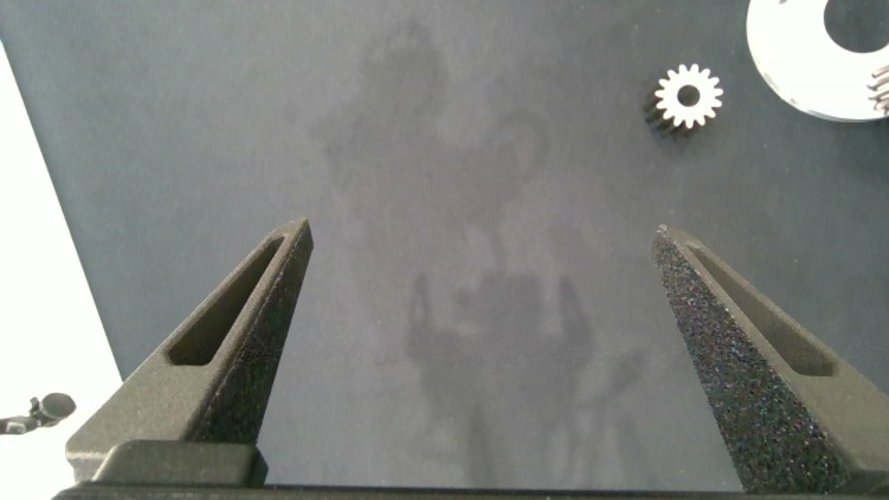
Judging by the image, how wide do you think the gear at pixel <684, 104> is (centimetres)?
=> Approx. 3.9 centimetres
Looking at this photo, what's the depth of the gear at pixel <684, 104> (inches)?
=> Approx. 11.9 inches
